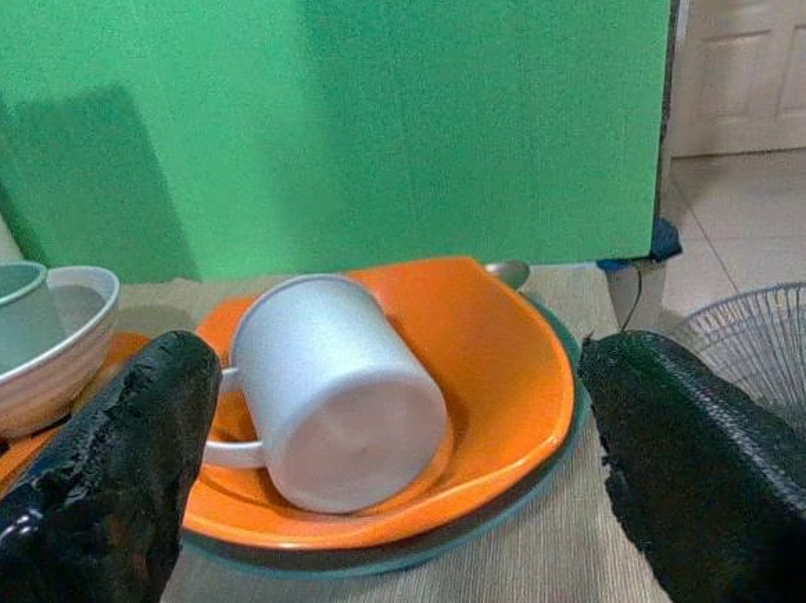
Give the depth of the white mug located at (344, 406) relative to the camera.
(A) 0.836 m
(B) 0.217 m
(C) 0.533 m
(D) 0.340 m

B

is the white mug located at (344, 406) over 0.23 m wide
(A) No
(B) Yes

A

